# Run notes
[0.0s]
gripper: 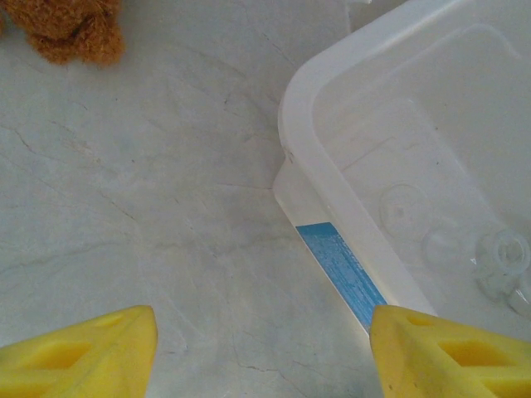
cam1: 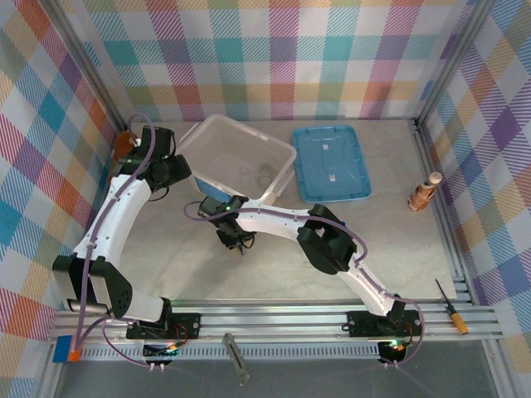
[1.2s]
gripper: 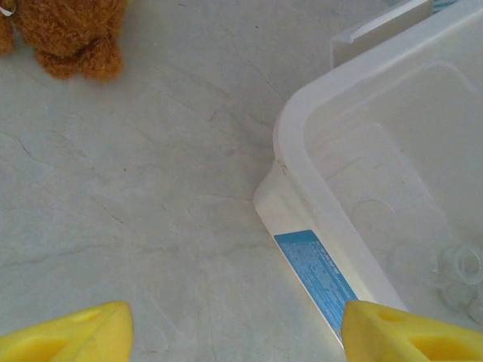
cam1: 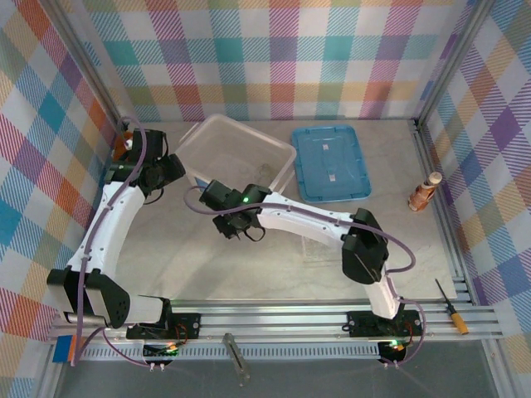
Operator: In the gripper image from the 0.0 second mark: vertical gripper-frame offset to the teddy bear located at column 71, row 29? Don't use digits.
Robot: Up eight centimetres.
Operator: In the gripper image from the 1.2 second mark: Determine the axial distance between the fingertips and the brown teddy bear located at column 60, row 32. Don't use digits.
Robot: Twenty-three centimetres.
